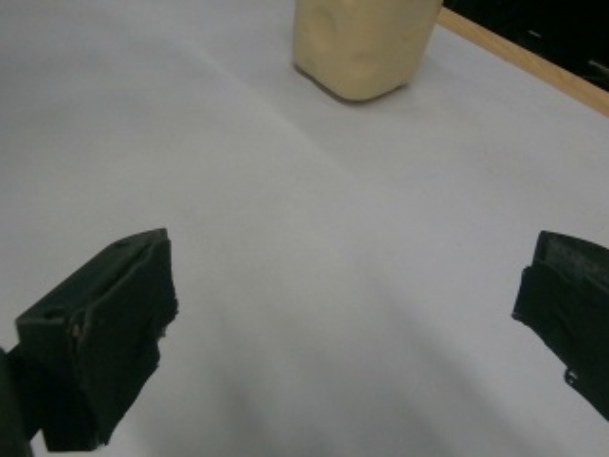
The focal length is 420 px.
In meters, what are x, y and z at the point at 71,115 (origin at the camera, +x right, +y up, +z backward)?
(-0.151, 0.073, -0.267)

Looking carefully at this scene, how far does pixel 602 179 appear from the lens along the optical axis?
292mm

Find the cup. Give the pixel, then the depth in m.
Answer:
(364, 44), 0.271 m

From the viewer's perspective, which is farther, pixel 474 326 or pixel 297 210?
pixel 297 210

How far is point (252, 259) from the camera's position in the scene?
211mm

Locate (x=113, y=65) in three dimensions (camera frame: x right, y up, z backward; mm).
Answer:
(-143, 122, -308)

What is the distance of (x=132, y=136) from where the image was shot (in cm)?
26.0

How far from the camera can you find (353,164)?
0.881 feet

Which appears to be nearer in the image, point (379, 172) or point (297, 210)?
point (297, 210)

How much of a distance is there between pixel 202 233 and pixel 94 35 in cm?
22.8

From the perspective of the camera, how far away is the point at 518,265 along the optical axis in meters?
0.230

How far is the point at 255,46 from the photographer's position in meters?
0.352

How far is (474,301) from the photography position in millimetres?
211

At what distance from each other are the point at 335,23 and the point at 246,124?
0.292 feet

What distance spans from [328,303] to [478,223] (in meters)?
0.112

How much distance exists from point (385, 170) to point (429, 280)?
0.085 m

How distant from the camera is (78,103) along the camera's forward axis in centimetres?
27.5

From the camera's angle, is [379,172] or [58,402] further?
[379,172]
